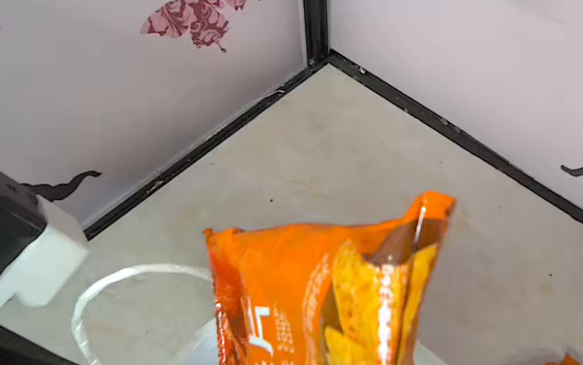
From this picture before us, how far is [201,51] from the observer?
726 millimetres

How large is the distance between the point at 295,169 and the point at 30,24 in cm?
34.1

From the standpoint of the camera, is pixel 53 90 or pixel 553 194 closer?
pixel 53 90

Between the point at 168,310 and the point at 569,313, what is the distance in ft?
1.551

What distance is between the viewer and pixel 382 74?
2.659 ft

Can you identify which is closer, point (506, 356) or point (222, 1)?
point (506, 356)

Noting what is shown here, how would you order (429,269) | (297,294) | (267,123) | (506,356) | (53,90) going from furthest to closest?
(267,123) → (53,90) → (506,356) → (297,294) → (429,269)

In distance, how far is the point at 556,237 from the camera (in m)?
0.602

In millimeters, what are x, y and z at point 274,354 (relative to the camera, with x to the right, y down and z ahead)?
(-3, 39, 124)

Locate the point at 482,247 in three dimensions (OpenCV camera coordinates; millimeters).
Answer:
(248, 79, 605)

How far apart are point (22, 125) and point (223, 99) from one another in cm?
27.8

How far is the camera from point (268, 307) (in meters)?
0.123

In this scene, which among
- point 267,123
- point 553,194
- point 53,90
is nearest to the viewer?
point 53,90

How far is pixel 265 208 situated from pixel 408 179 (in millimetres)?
202

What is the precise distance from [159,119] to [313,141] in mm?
219

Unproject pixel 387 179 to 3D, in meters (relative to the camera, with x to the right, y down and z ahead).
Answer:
(0.138, -0.005, 0.684)

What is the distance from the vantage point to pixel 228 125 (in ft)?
2.708

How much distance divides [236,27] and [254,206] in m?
0.256

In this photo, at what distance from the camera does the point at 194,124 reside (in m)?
0.787

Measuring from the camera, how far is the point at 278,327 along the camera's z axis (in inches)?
4.76

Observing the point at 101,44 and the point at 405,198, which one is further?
the point at 405,198

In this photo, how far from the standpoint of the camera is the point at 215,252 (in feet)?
0.485

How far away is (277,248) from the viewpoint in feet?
0.398
